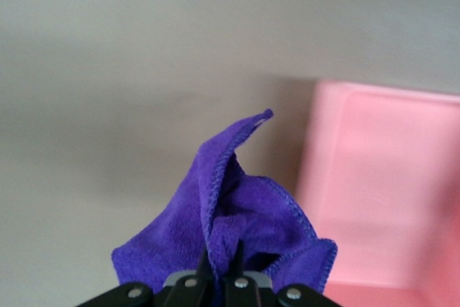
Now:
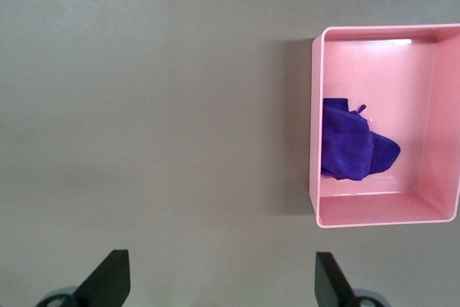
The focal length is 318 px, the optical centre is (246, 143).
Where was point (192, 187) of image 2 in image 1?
hidden
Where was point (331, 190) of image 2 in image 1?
hidden
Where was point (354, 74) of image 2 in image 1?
[374, 138]
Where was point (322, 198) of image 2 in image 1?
hidden
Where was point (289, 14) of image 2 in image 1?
[297, 43]
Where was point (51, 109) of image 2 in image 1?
out of view
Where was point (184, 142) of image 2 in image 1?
[131, 191]
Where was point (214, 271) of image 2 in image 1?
out of view
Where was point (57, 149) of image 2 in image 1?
out of view
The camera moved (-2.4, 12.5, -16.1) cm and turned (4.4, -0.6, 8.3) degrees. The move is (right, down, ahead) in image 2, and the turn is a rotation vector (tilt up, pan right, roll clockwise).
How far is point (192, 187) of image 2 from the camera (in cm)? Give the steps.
Same point in image 1: hidden, so can't triangulate
Depth ≈ 61.6 cm
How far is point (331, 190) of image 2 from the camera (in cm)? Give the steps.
Same point in image 1: hidden, so can't triangulate
Depth ≈ 62.6 cm
